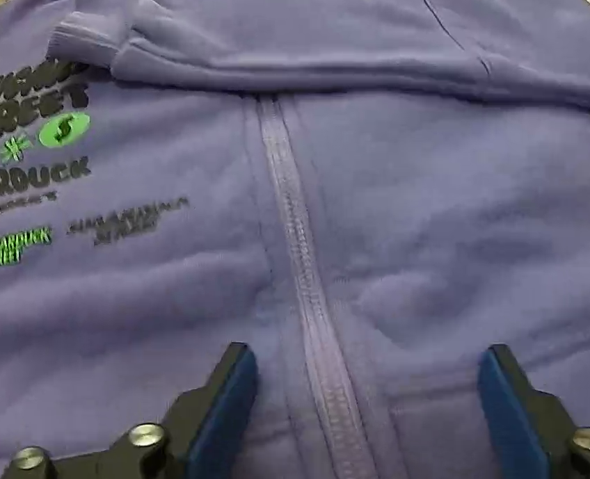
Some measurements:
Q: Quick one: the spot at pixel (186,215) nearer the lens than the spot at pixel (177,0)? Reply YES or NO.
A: YES
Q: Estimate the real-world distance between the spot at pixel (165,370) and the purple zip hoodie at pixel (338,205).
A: 83 mm
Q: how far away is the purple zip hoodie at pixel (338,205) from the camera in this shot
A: 154 mm
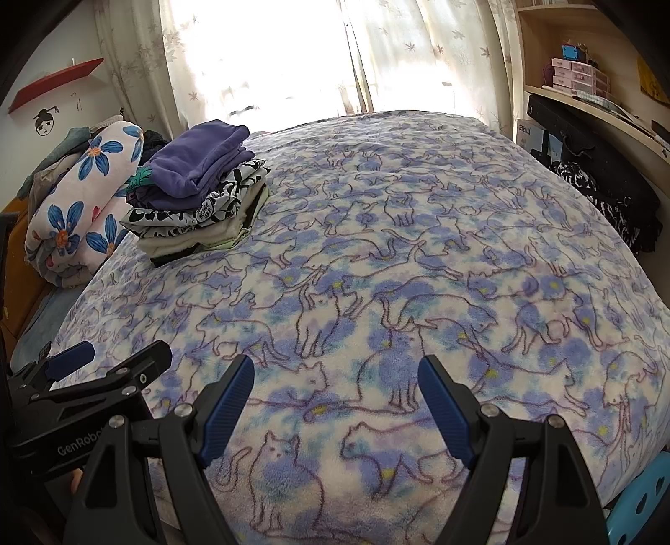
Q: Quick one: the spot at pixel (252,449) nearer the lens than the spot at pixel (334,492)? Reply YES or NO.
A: NO
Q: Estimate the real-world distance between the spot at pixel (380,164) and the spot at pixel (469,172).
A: 234 mm
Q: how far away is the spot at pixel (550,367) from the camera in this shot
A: 201 mm
